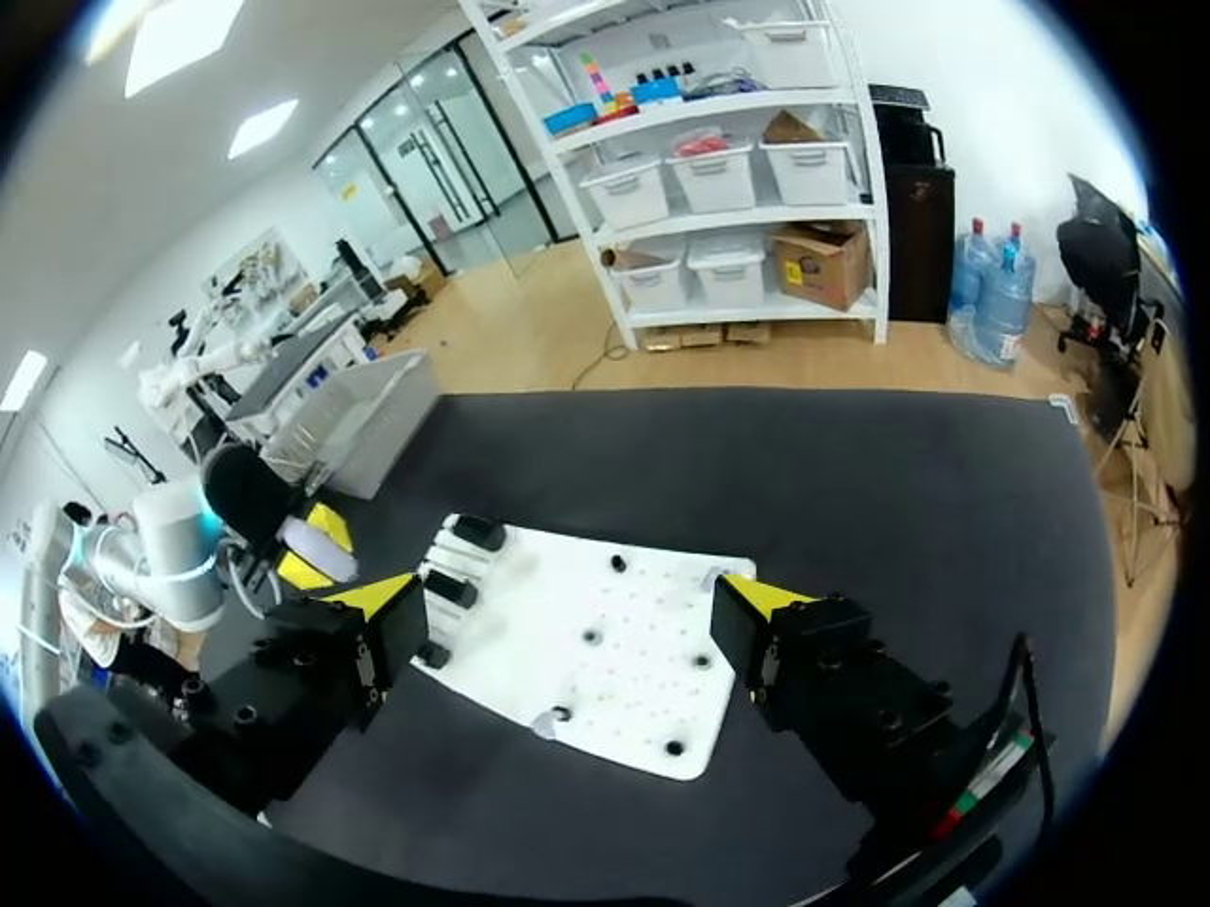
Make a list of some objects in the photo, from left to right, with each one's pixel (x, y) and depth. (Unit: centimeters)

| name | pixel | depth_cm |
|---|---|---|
| white plastic crate | [350, 433] | 66.3 |
| white perforated board | [607, 650] | 25.0 |
| white storage bin | [630, 191] | 120.6 |
| white storage bin | [649, 288] | 155.1 |
| cardboard box | [662, 339] | 172.3 |
| cardboard box | [692, 335] | 164.9 |
| white storage bin | [713, 180] | 106.8 |
| white storage bin | [728, 267] | 131.8 |
| cardboard box | [755, 331] | 150.9 |
| white metal shelf | [770, 210] | 107.7 |
| white metal shelf | [774, 307] | 137.4 |
| white storage bin | [806, 172] | 90.2 |
| cardboard box | [829, 265] | 112.4 |

